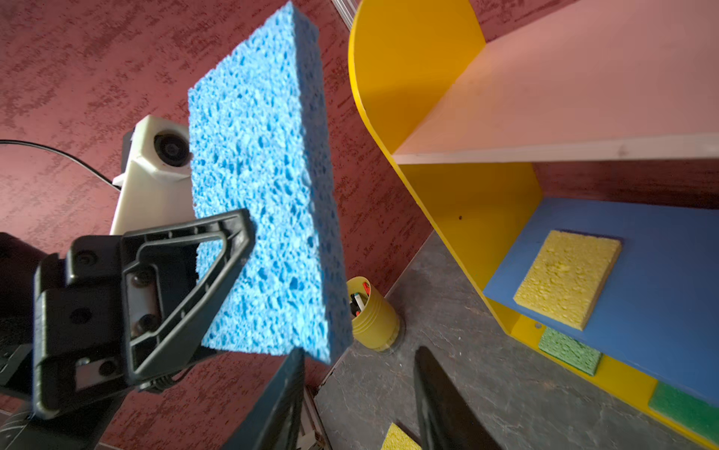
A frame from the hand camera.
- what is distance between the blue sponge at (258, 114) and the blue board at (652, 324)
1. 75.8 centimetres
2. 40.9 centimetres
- 2
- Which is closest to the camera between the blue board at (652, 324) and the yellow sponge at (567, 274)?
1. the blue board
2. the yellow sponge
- 1
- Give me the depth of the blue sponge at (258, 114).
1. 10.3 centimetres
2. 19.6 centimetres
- 1
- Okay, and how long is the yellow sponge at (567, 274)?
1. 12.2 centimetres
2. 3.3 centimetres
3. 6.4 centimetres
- 1
